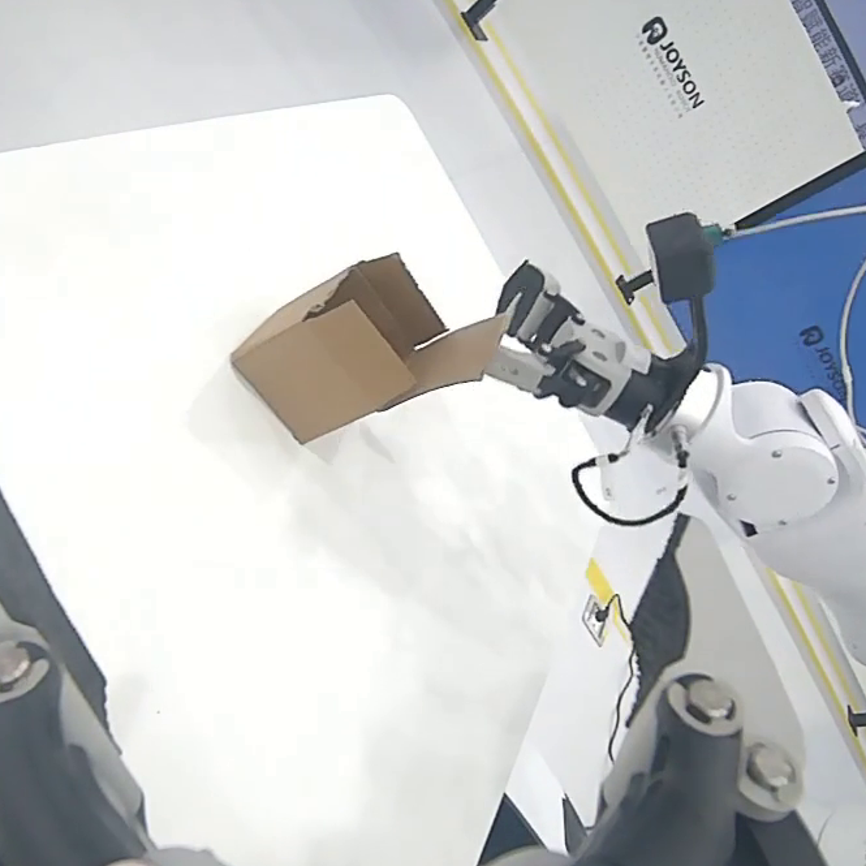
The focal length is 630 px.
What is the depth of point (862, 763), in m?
3.393
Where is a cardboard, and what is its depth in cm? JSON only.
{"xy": [363, 343], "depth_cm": 40.9}
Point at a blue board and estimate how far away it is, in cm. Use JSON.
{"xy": [774, 310], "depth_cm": 277.5}
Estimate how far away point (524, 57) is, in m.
2.811
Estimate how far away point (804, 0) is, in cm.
217.6
